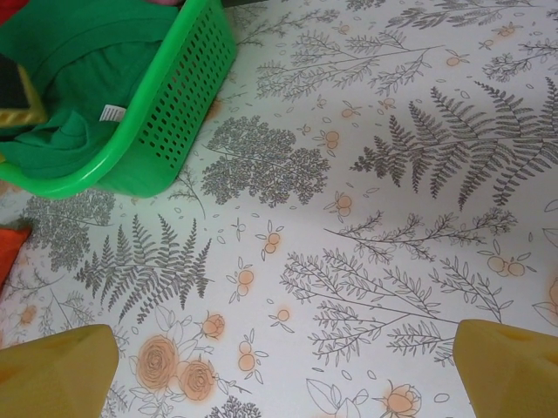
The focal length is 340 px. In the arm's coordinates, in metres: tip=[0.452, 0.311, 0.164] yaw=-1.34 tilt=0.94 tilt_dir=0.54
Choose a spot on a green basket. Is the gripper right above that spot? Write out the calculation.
Green basket: at (140, 161)
Going straight down, the gripper lands at: (371, 353)
Offset right in the image ~ -0.154 m
Offset up in the image ~ 0.144 m
Image right, in the arm's axes = (cos(yaw), sin(yaw)) = (cos(-1.34), sin(-1.34)) = (0.229, -0.973)
Image up, in the arm's axes = (-sin(yaw), cos(yaw)) = (0.973, 0.229)
Move = offset right * image right + offset up * image up = -0.154 * (0.229, -0.973) + 0.144 * (0.973, 0.229) = (0.105, 0.183) m
New position = tip + move = (0.452, 0.311) + (0.105, 0.183) = (0.557, 0.494) m
Distance to move = sqrt(0.105**2 + 0.183**2) = 0.211 m
Lined up (within 0.02 m)? 0.211 >= 0.02, so no
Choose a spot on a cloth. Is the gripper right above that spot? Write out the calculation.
Cloth: at (91, 54)
Going straight down, the gripper lands at: (371, 353)
Offset right in the image ~ -0.197 m
Offset up in the image ~ 0.247 m
Image right, in the arm's axes = (cos(yaw), sin(yaw)) = (cos(-1.34), sin(-1.34)) = (0.229, -0.973)
Image up, in the arm's axes = (-sin(yaw), cos(yaw)) = (0.973, 0.229)
Move = offset right * image right + offset up * image up = -0.197 * (0.229, -0.973) + 0.247 * (0.973, 0.229) = (0.195, 0.248) m
New position = tip + move = (0.452, 0.311) + (0.195, 0.248) = (0.647, 0.559) m
Distance to move = sqrt(0.195**2 + 0.248**2) = 0.315 m
Lined up (within 0.02 m)? 0.315 >= 0.02, so no
